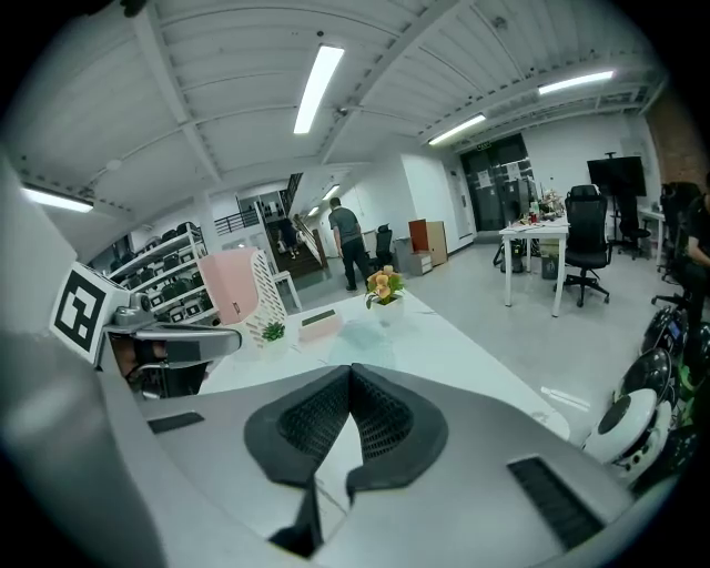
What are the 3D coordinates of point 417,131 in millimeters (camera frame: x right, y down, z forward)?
(1363, -3161, 2690)

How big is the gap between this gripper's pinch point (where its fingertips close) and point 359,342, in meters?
0.249

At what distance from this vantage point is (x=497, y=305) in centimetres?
143.7

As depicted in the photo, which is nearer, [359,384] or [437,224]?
[359,384]

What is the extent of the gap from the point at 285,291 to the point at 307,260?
149.3 centimetres

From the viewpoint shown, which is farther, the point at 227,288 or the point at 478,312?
the point at 478,312

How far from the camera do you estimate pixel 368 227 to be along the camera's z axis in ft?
14.523

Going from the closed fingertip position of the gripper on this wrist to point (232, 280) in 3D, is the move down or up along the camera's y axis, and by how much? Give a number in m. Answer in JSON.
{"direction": "up", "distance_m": 0.057}

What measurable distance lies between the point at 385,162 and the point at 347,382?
13.698 ft

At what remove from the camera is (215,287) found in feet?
1.236

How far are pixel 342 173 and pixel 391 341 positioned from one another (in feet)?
16.225

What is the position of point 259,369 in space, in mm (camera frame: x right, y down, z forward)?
(-249, 235, 381)

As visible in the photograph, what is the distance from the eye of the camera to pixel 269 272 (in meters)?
0.610

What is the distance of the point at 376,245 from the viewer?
373.0 centimetres

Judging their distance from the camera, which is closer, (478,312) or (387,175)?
(478,312)

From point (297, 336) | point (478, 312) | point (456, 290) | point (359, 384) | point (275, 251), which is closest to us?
point (359, 384)

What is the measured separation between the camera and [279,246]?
4579 millimetres

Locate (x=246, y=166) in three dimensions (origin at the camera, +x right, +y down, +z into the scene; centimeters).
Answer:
(-198.1, -214.5, 246.0)

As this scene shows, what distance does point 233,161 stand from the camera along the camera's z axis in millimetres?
2118

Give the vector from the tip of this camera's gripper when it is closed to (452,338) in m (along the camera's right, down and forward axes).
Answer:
(0.216, 0.068, 0.206)

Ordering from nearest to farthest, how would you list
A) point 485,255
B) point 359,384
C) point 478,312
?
1. point 359,384
2. point 478,312
3. point 485,255

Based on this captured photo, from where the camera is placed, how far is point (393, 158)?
300.4 centimetres

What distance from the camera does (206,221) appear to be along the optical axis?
2.307 metres

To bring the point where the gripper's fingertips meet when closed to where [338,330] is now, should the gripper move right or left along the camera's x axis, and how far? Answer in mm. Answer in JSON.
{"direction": "left", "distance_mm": 35}

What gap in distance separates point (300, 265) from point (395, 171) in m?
3.484

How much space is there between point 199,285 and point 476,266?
4.674 m

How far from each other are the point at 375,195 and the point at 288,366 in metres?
4.223
